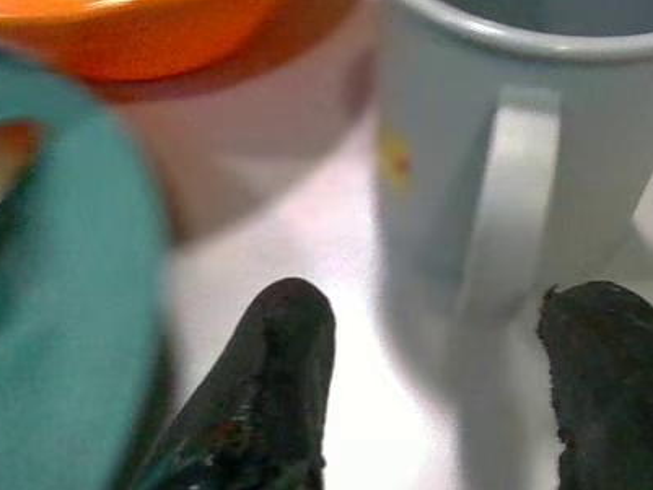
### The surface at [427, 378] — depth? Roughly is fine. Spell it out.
One hundred fifty-five millimetres.

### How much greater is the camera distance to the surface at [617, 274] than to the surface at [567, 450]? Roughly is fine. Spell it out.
Ninety millimetres.

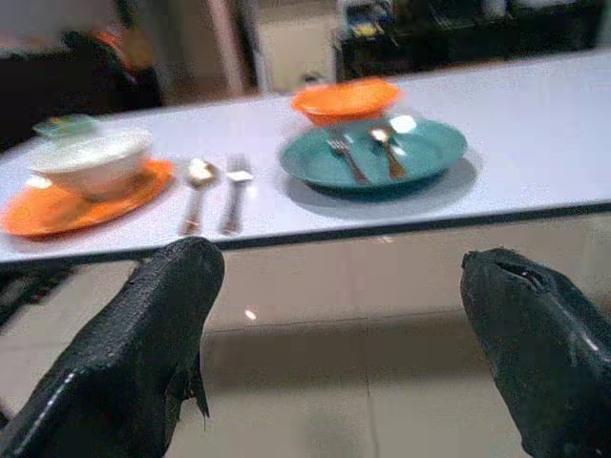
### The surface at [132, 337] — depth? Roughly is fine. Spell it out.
Sixty-one millimetres.

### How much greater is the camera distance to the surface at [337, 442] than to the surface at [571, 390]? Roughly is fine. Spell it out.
Eight hundred thirty-two millimetres.

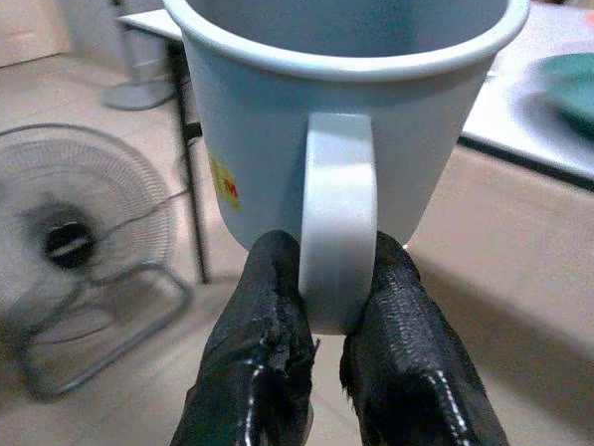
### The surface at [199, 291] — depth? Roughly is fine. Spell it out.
One thousand fifty-nine millimetres.

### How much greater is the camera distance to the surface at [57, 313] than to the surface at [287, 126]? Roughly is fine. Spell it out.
Eight hundred thirty millimetres.

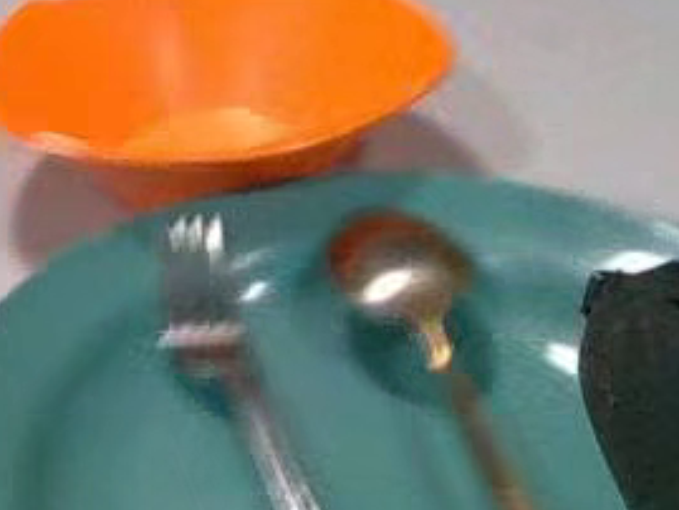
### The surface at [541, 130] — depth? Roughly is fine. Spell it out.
Four hundred thirteen millimetres.

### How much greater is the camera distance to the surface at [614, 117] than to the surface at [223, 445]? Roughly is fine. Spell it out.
One hundred sixty-two millimetres.

